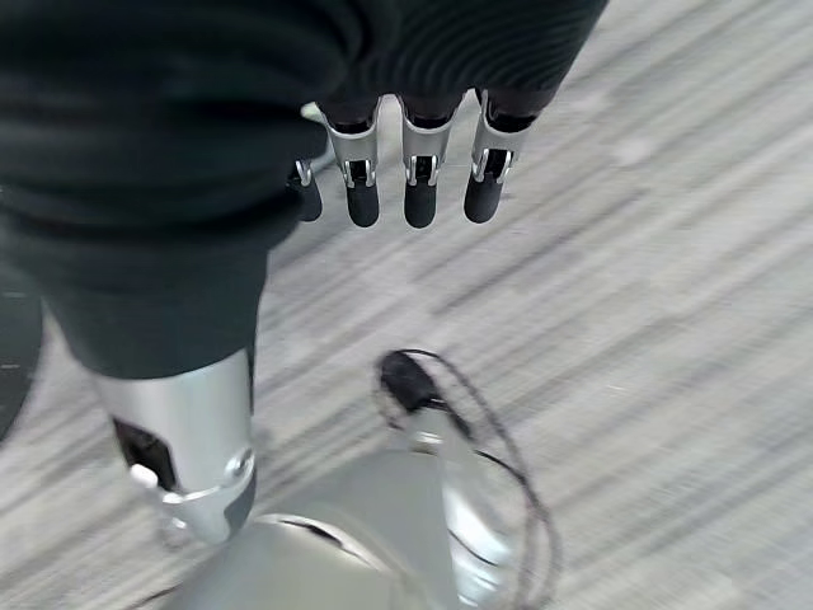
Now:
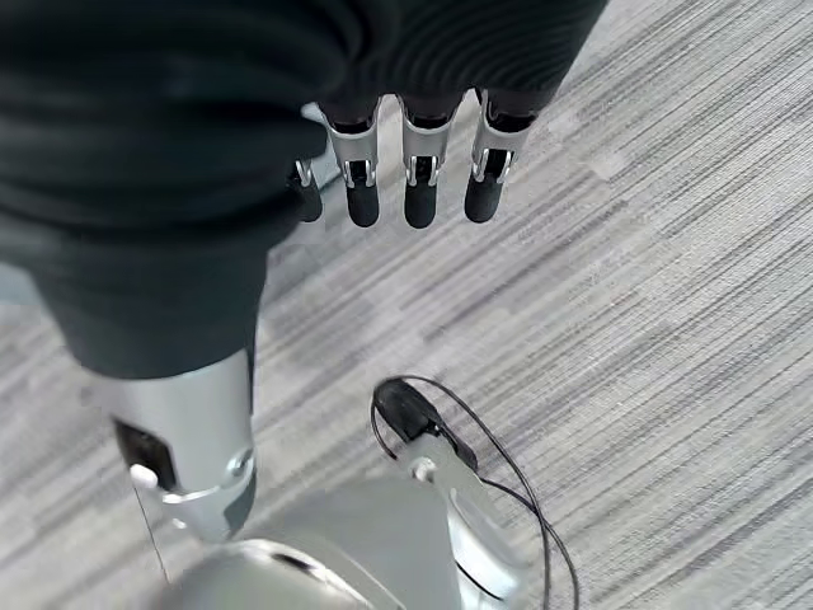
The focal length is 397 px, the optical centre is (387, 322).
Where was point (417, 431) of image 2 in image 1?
[416, 403]
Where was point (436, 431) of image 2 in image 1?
[435, 404]
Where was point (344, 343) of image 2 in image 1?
[352, 313]
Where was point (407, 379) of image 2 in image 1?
[410, 353]
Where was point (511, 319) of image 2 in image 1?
[518, 300]
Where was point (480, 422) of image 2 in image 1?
[479, 398]
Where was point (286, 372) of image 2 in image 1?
[291, 339]
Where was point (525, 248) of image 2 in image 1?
[538, 229]
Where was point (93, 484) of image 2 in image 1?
[100, 434]
